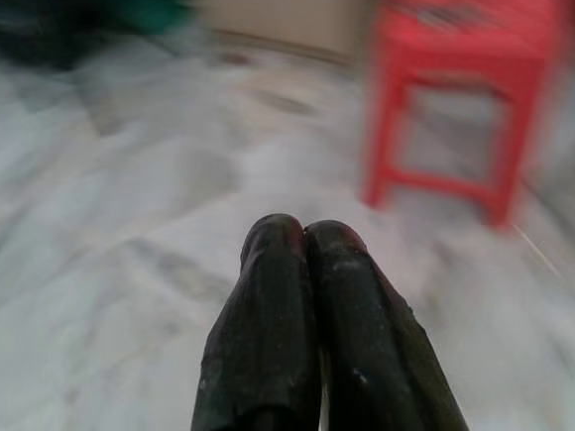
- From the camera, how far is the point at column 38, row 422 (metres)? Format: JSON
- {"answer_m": 0.869}
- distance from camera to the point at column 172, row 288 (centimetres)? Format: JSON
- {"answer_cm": 96.3}
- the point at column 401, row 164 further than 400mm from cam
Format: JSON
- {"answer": true}
